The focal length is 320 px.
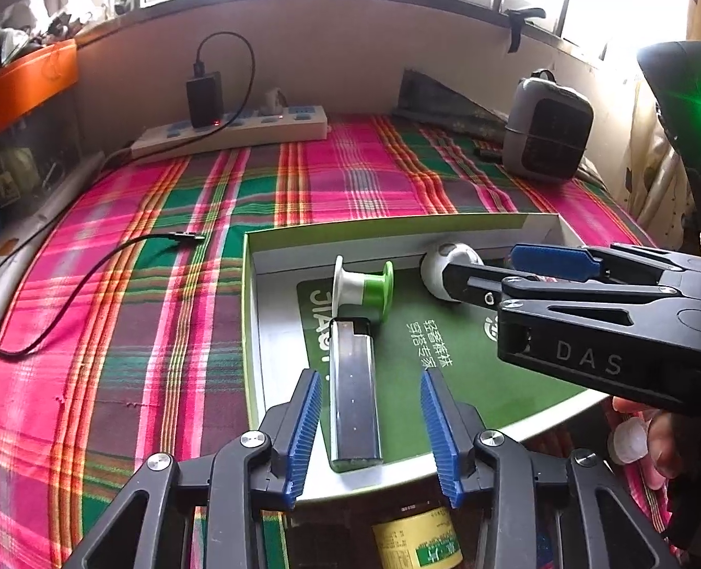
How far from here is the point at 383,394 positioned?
0.154 meters

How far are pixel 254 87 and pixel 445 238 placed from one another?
14.79 inches

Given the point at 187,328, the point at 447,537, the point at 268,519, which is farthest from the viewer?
the point at 187,328

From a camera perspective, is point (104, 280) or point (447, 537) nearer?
point (447, 537)

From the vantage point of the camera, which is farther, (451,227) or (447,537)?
(451,227)

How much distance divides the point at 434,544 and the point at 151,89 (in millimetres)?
573

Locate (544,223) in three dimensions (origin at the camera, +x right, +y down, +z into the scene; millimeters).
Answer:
(158, -51, 227)

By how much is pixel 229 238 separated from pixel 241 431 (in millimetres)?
143

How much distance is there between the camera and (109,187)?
29.1 cm

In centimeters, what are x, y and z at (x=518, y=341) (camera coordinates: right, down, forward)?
(5.0, 1.7, 8.6)

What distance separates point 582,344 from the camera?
6.9cm

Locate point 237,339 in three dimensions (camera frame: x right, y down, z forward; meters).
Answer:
(-0.064, 0.030, 0.173)

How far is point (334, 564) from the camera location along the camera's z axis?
0.083 metres

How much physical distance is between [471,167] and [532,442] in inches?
12.42

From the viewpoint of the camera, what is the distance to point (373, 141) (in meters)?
0.377

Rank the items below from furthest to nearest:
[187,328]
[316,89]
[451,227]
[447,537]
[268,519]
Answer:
[316,89] > [451,227] > [187,328] > [268,519] > [447,537]

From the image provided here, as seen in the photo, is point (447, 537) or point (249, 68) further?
point (249, 68)

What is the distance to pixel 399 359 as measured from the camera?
0.551 feet

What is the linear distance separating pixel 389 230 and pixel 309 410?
13.4 centimetres

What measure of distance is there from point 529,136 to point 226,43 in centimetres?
41.9

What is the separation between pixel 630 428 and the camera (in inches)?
4.69

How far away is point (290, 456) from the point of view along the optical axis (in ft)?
0.239

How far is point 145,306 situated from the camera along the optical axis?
18.3 centimetres
